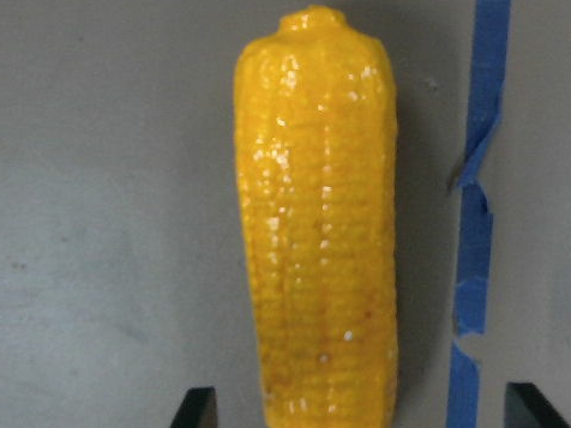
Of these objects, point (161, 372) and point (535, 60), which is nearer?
point (535, 60)

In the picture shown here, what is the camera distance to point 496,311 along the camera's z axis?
171 mm

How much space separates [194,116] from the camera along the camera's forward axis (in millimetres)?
168

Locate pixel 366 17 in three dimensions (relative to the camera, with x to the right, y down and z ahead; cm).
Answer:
(2.3, -5.6, 15.6)

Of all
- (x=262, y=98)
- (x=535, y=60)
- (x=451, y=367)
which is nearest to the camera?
(x=262, y=98)

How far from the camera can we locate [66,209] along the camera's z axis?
0.18m

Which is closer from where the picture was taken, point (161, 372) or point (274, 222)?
point (274, 222)

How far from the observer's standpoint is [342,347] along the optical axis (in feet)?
0.45

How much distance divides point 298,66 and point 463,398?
12.0 centimetres

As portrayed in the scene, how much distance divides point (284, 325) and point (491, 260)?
0.07 m

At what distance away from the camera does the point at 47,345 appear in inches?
7.38

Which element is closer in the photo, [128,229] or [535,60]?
[535,60]

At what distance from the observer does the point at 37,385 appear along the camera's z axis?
191 mm

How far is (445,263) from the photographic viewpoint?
0.17m

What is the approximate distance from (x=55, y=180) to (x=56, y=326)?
4.8 centimetres

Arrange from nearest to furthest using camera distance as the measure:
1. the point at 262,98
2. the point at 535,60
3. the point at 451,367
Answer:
the point at 262,98
the point at 535,60
the point at 451,367

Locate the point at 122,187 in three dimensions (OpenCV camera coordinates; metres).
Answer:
(-0.050, -0.008, 0.174)

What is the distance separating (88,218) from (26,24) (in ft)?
0.20

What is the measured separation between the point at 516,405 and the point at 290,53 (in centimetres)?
10.3

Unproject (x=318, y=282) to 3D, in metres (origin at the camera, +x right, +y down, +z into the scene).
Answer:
(0.008, 0.016, 0.134)

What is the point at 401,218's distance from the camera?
0.17 metres

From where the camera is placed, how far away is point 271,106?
0.418 ft

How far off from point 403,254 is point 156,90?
9.0 cm
